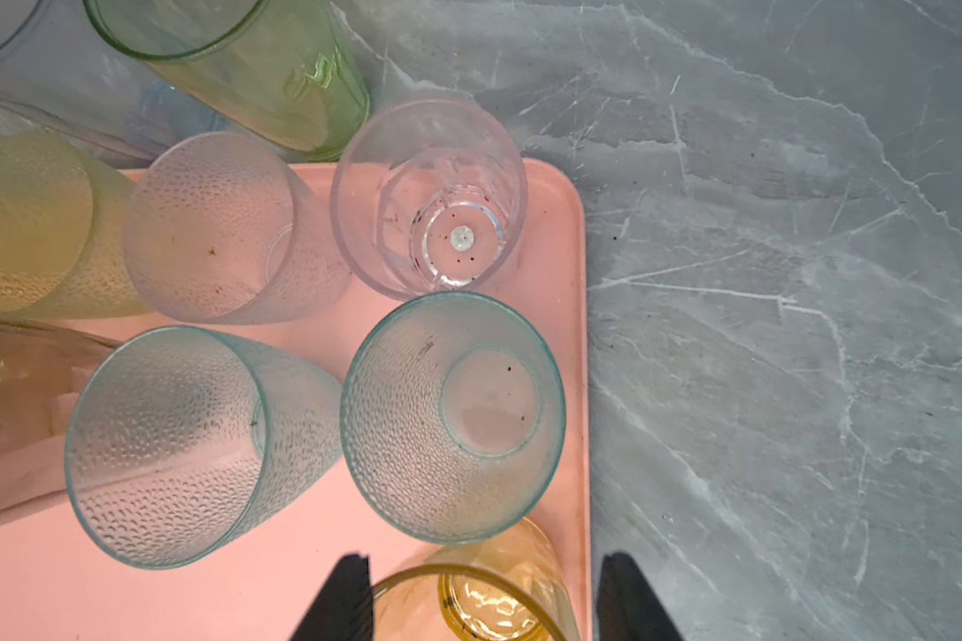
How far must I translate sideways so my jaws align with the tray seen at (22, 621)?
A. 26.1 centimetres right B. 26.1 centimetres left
B
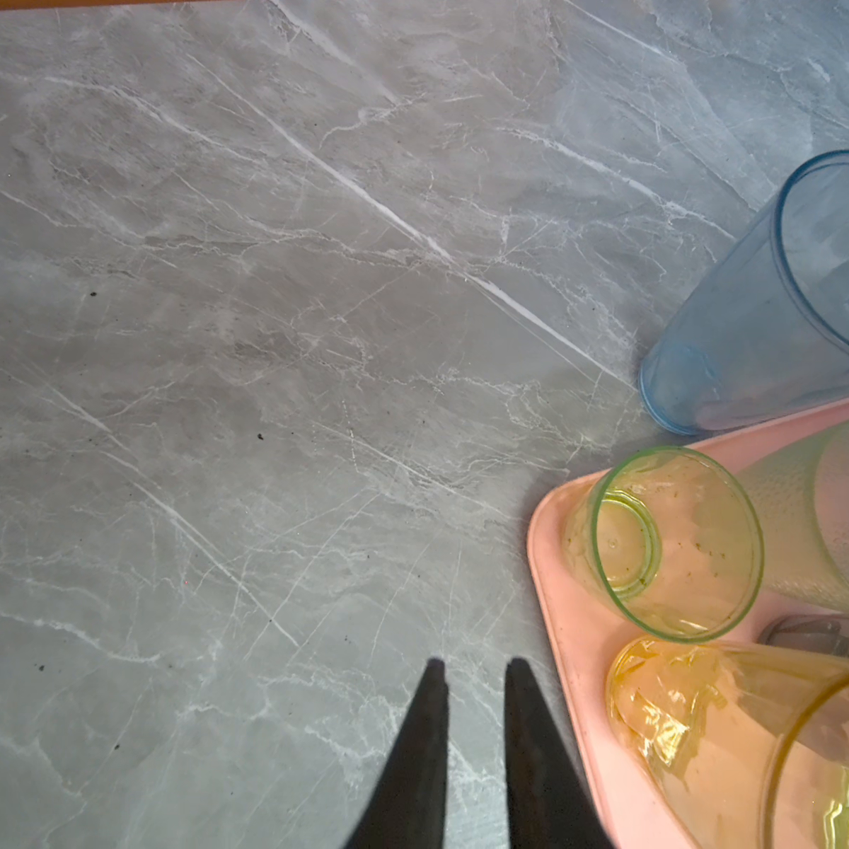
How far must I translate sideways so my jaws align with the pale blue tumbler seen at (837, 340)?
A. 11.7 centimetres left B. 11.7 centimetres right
B
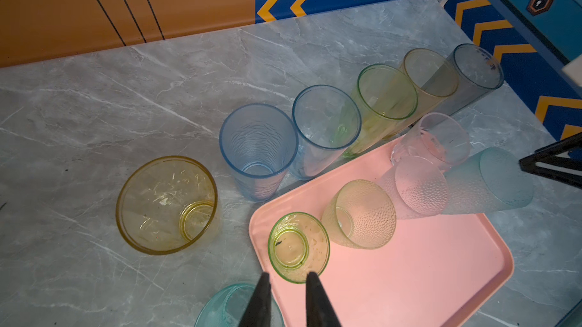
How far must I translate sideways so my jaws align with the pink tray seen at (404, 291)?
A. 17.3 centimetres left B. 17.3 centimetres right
B
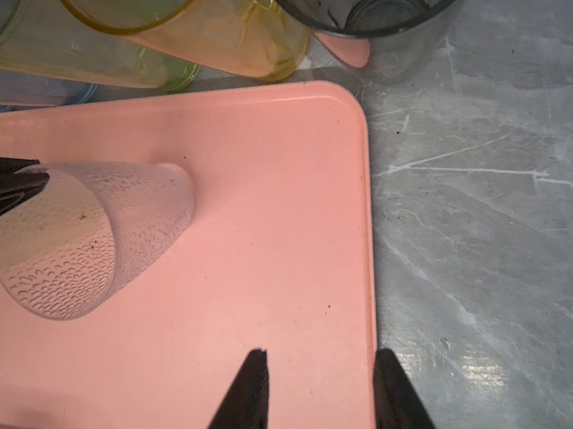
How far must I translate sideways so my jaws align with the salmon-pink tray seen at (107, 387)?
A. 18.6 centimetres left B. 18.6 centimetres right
A
